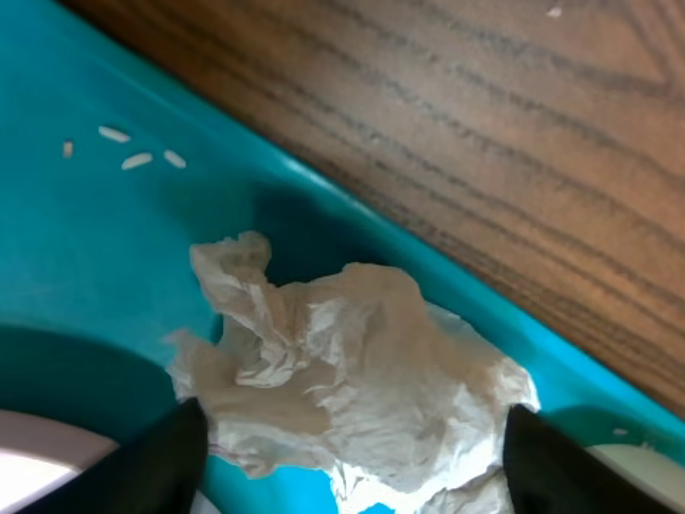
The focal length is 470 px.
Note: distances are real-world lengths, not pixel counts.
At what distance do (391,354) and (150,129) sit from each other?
7.2 centimetres

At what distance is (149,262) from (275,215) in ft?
0.110

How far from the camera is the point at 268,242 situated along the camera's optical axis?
11.8 centimetres

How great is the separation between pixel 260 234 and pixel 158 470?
2.36 inches

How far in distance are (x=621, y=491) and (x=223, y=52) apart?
0.108m

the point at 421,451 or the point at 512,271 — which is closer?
the point at 421,451

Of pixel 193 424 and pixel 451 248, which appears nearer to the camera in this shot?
pixel 193 424

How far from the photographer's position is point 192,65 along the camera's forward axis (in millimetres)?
104

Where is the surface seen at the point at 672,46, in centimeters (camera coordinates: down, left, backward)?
(-5.5, -8.6, -11.7)

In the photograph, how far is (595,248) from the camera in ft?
0.452

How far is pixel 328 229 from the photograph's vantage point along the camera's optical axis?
4.63 inches

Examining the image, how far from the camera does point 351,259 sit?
4.85 inches

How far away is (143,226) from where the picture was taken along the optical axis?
11.3 cm

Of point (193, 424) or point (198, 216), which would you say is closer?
point (193, 424)

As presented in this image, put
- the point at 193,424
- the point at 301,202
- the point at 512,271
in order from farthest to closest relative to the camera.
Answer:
1. the point at 512,271
2. the point at 301,202
3. the point at 193,424

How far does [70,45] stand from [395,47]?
0.067 metres

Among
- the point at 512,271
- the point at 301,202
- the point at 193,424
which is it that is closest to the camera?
the point at 193,424

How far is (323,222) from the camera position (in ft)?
0.381

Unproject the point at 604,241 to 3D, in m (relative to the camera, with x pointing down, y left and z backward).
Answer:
(-0.005, -0.079, -0.137)

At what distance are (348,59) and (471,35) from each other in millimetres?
30

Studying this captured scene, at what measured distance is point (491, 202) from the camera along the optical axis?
0.127 metres

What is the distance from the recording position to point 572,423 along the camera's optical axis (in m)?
0.161

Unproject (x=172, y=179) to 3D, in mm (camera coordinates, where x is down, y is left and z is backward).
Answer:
(-18, 40, -110)
